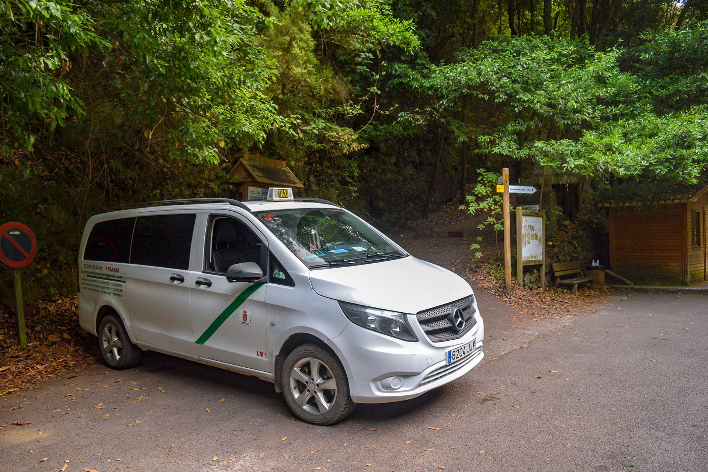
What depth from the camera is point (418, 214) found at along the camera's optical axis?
2183 cm

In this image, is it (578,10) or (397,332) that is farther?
(578,10)

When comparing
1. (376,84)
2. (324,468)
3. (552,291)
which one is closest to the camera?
(324,468)

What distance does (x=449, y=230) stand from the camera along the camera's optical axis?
20.4 metres

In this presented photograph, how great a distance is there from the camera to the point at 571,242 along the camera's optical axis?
1396 cm

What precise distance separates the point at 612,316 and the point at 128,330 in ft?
27.4

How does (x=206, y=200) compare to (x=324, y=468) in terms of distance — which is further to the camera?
(x=206, y=200)

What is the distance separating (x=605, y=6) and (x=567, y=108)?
7882 mm

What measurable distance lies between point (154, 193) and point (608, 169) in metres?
9.55

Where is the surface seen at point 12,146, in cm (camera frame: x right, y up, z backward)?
(-589, 154, -870)

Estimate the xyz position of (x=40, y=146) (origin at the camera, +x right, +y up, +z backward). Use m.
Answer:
(-5.71, 1.64, -9.19)

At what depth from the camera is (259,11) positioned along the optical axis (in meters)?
10.6

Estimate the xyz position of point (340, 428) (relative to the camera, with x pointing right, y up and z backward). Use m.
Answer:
(-0.12, -1.67, -4.38)

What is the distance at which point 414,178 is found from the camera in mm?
22156

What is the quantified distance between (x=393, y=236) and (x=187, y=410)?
15181 mm

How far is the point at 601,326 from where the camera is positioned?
8.55 m

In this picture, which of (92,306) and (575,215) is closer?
(92,306)

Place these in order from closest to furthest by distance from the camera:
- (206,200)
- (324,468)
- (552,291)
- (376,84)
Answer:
(324,468), (206,200), (552,291), (376,84)

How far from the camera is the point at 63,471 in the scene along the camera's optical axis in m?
3.84

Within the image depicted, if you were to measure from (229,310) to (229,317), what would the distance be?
2.8 inches

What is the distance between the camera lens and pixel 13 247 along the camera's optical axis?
6.79m

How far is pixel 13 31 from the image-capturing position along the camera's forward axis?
5.75 meters

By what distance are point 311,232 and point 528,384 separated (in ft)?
9.38
